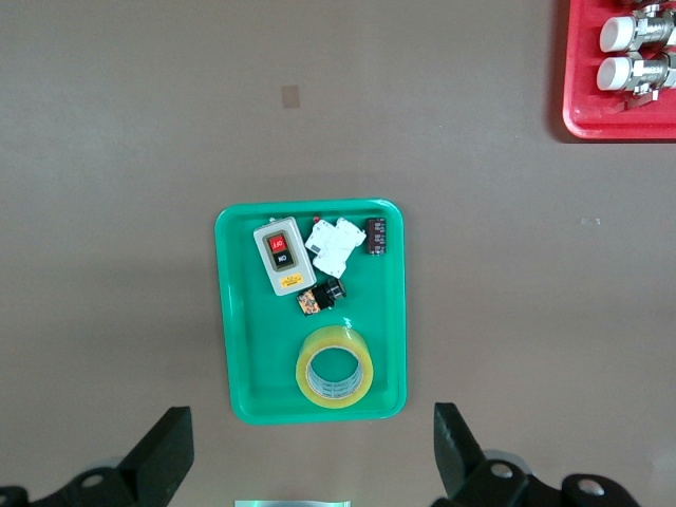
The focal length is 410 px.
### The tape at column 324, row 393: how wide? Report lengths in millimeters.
around 106 mm

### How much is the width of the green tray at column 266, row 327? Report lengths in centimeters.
around 27 cm

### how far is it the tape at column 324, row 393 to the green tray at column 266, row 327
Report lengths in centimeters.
around 13 cm

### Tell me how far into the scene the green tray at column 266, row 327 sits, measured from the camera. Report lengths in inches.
around 24 in

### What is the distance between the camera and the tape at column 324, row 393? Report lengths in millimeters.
around 599 mm

